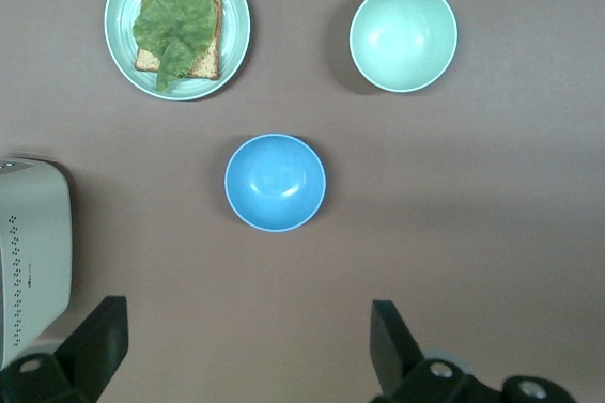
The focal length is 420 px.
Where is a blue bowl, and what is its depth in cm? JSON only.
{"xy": [276, 183], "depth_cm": 60.7}
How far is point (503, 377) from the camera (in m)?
0.643
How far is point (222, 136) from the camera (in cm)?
60.6
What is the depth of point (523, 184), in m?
0.596
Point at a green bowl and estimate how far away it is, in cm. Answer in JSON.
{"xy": [404, 30], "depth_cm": 56.1}
